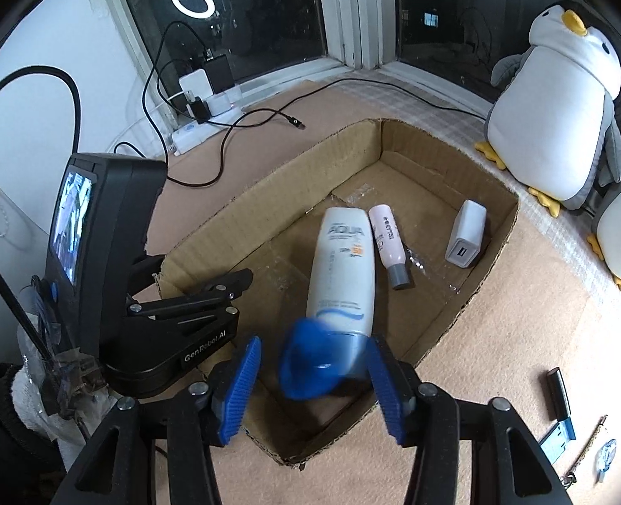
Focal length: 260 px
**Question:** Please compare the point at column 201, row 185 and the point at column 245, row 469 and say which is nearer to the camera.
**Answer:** point at column 245, row 469

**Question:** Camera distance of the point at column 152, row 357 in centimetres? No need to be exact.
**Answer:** 9

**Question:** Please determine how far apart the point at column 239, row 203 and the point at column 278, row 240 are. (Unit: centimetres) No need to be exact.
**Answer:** 6

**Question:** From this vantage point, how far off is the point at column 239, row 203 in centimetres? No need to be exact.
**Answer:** 19

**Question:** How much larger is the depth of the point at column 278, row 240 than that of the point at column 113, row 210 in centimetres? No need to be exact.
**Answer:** 17

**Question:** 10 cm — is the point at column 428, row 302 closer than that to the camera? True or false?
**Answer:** False

